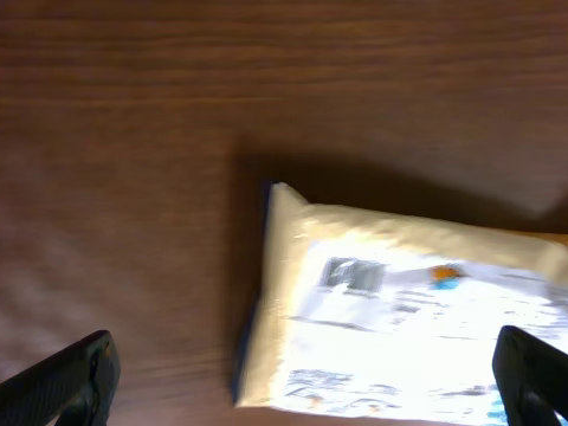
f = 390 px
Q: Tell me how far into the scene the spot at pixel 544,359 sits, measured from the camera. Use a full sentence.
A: From where the picture was taken, the spot at pixel 544,359 is about 73mm away.
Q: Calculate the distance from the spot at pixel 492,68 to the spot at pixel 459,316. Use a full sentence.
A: In the real scene, the spot at pixel 492,68 and the spot at pixel 459,316 are separated by 120mm, point to point.
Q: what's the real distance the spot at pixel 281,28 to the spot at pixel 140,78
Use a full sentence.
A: In the real scene, the spot at pixel 281,28 and the spot at pixel 140,78 are separated by 66mm, point to point.
